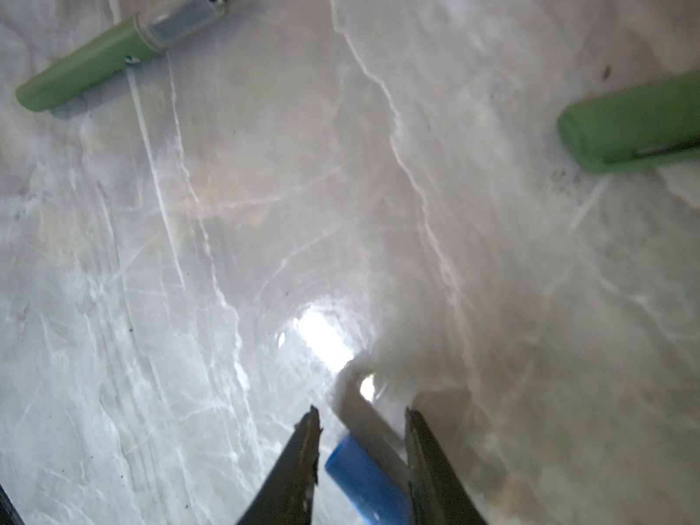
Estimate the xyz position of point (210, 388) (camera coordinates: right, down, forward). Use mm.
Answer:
(-58, 49, 125)

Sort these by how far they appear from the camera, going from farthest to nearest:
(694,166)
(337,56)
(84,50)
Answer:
(84,50)
(337,56)
(694,166)

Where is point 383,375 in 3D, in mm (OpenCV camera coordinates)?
(12, 35, 99)

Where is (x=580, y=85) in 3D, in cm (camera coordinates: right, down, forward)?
(5.9, -4.2, 7.3)

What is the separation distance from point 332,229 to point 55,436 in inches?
7.65

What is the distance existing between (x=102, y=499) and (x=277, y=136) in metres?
0.19

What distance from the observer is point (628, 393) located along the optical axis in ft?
0.25

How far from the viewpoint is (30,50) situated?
0.469ft

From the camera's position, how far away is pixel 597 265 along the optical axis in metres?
0.08

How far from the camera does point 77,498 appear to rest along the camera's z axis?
0.17 m

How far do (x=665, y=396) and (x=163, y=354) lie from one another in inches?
6.83

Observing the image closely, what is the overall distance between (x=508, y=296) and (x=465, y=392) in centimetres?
3.1

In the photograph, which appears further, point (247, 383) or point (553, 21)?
point (247, 383)

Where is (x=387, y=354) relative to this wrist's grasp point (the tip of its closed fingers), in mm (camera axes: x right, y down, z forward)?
(10, -22, 3)

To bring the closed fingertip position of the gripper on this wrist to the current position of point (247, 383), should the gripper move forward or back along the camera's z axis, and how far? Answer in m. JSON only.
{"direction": "forward", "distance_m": 0.024}

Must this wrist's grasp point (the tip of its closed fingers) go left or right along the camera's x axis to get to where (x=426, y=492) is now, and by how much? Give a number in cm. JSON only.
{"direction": "right", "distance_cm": 1.7}

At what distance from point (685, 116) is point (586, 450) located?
81 millimetres

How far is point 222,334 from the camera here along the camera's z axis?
0.12 metres

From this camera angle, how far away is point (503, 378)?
86 mm

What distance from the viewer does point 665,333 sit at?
0.07 m

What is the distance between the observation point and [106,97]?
129 millimetres

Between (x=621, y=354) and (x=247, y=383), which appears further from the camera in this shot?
(x=247, y=383)

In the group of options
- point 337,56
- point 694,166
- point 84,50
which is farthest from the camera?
point 84,50

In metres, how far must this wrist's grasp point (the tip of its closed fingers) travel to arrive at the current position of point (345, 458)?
0.01

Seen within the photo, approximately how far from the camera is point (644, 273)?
72 mm

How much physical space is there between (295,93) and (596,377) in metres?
0.12

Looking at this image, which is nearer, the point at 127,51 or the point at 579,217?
the point at 579,217
